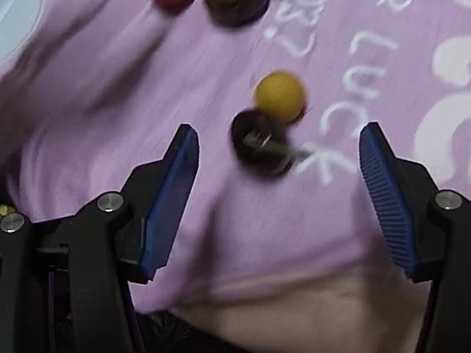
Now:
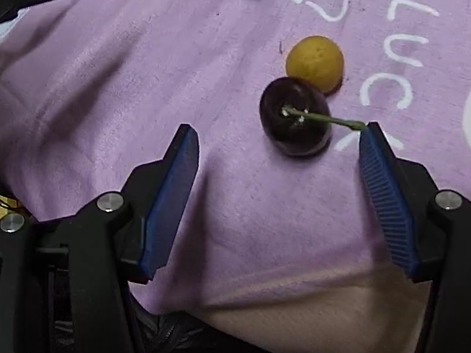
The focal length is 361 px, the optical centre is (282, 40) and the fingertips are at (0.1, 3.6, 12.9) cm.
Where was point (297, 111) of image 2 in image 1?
[259, 139]
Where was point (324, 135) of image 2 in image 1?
[285, 159]
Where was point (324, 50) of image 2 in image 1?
[286, 85]
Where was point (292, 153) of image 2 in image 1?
[258, 173]
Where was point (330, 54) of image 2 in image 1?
[292, 89]
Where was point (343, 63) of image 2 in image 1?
[306, 95]
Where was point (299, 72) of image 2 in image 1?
[263, 105]
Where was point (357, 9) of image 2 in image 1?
[322, 43]
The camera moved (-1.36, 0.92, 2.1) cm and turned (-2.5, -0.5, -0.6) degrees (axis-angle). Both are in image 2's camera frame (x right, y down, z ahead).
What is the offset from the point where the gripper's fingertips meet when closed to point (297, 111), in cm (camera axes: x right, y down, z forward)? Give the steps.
Same point in image 1: (259, 139)
Lens distortion: small
With the camera's turn undone = (259, 139) rotated by (2.5, 0.5, 0.6) degrees = (261, 122)
Shift in x = 261 − 297 = -36 px
Pixels from centre = 261 − 282 = -21 px
Depth = (focal length × move right − pixels from centre × move ahead) ÷ shift = (361 × (-1.36) − (-21) × 2.1) ÷ (-36) = (-490.96 − (-44.1)) ÷ (-36) = -446.86 ÷ (-36) = 12.4 cm
Right of the camera = (x − centre x) × depth ÷ focal length = (297 − 282) × 12.4 ÷ 361 = 0.5 cm
Down from the camera = (y − centre y) × depth ÷ focal length = (111 − 40) × 12.4 ÷ 361 = 2.4 cm
From the fingertips = (right, down, depth) − fingertips = (0.5, 2.4, 12.4) − (0.1, 3.6, 12.9) = (0.4, -1.2, -0.5) cm
If I closed now, would that point be between the fingertips? maybe
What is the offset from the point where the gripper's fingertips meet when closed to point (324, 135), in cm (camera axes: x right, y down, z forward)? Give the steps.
Same point in image 1: (285, 159)
Lens distortion: small
With the camera's turn undone = (285, 159) rotated by (2.5, 0.5, 0.6) degrees = (287, 142)
Shift in x = 287 − 324 = -37 px
Pixels from centre = 287 − 282 = 5 px
Depth = (focal length × move right − pixels from centre × move ahead) ÷ shift = (361 × (-1.36) − 5 × 2.1) ÷ (-37) = (-490.96 − 10.5) ÷ (-37) = -501.46 ÷ (-37) = 13.6 cm
Right of the camera = (x − centre x) × depth ÷ focal length = (324 − 282) × 13.6 ÷ 361 = 1.6 cm
Down from the camera = (y − centre y) × depth ÷ focal length = (135 − 40) × 13.6 ÷ 361 = 3.6 cm
From the fingertips = (right, down, depth) − fingertips = (1.6, 3.6, 13.6) − (0.1, 3.6, 12.9) = (1.5, 0.0, 0.7) cm
If I closed now, would that point be between the fingertips? maybe
